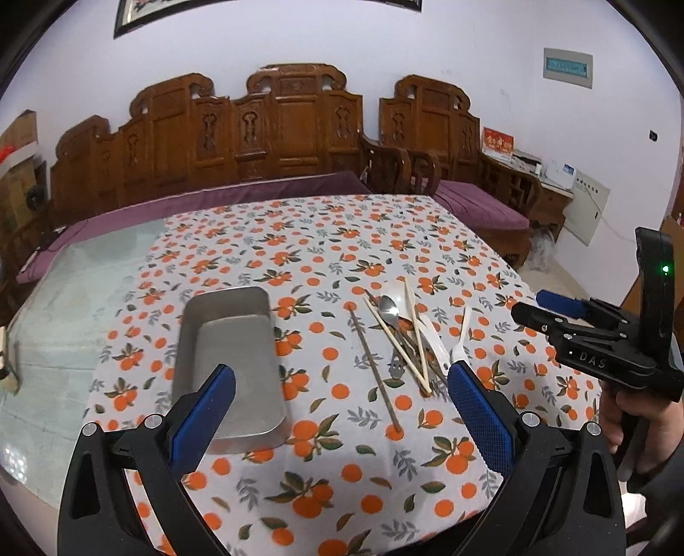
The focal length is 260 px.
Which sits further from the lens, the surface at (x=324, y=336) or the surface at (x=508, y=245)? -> The surface at (x=508, y=245) lies farther out.
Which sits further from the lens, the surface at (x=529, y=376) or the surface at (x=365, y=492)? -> The surface at (x=529, y=376) lies farther out.
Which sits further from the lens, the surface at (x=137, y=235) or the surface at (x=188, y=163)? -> The surface at (x=188, y=163) lies farther out.
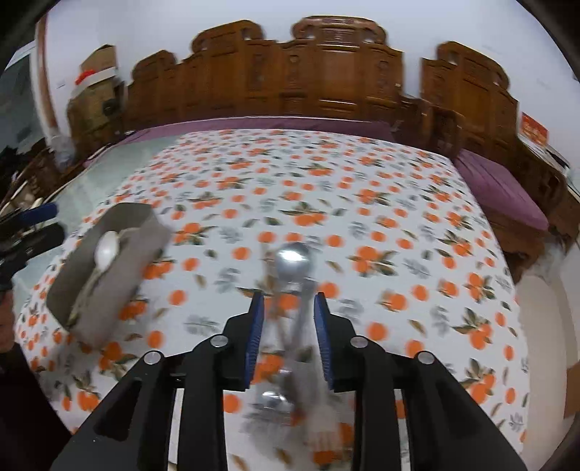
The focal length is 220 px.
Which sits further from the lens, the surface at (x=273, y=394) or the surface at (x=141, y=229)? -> The surface at (x=141, y=229) lies farther out.
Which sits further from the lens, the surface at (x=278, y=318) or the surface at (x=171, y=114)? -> The surface at (x=171, y=114) lies farther out.
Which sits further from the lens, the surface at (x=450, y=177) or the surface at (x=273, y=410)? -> The surface at (x=450, y=177) lies farther out.
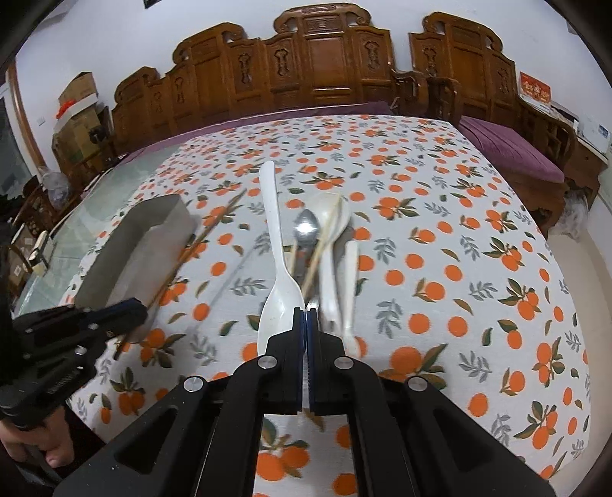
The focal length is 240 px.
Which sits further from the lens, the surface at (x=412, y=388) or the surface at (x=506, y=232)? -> The surface at (x=506, y=232) lies farther out.
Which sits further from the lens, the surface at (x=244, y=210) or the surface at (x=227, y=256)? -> The surface at (x=244, y=210) lies farther out.
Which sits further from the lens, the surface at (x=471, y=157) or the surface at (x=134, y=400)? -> The surface at (x=471, y=157) lies farther out.
